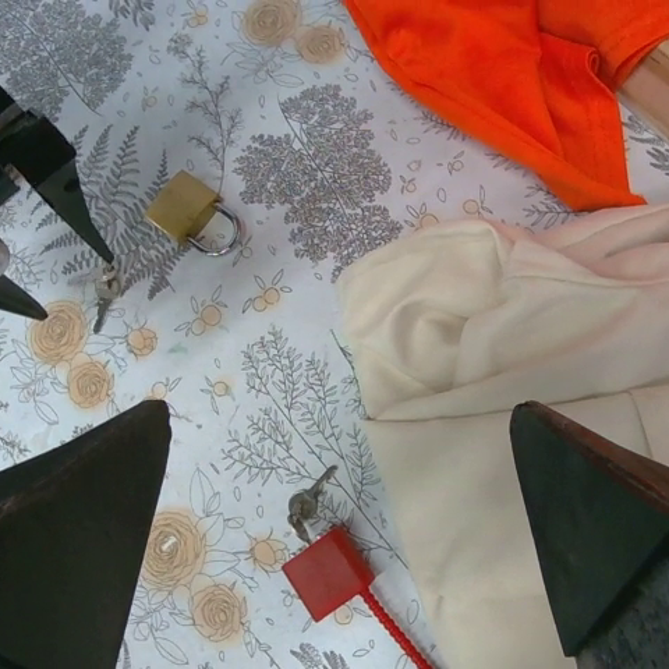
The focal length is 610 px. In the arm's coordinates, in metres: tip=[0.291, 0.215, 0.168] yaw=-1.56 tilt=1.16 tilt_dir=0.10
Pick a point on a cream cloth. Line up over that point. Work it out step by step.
Cream cloth: pixel (654, 308)
Where the gripper would land: (396, 456)
Error right in the image ≈ 0.100 m
Error up in the image ≈ 0.048 m
Image right, in the arm's axes = (cos(yaw), sin(yaw)) = (cos(-1.56), sin(-1.56)) = (0.011, -1.000)
Image up, in the arm's axes = (-sin(yaw), cos(yaw)) = (1.000, 0.011)
Move = error right * image right + error up * image up = 0.100 * (0.011, -1.000) + 0.048 * (1.000, 0.011) = (0.049, -0.099) m
Goal = tip + move = (0.291, 0.215) + (0.049, -0.099) = (0.340, 0.116) m
Length of the move = sqrt(0.049^2 + (-0.099)^2) = 0.110 m
Lined up to begin with (within 0.02 m)? 0.110 >= 0.02, so no
